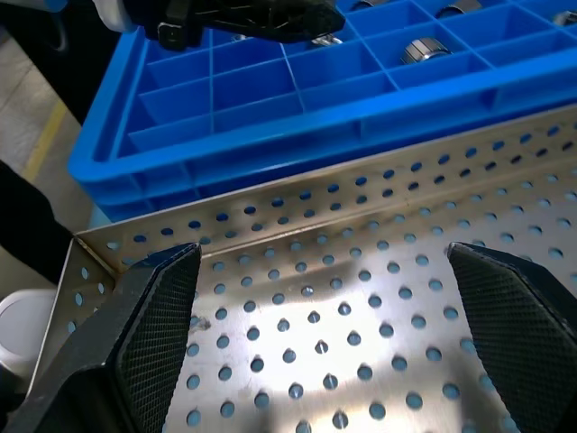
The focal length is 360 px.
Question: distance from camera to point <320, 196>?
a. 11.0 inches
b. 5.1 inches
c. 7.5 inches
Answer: c

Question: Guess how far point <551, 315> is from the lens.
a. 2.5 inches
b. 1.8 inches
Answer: a

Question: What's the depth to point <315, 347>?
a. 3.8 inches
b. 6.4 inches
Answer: b

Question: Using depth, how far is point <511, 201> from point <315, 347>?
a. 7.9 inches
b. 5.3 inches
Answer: b

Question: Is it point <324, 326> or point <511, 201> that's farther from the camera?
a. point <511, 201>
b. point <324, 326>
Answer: a

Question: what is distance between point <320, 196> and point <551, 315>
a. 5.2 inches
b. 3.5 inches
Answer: a

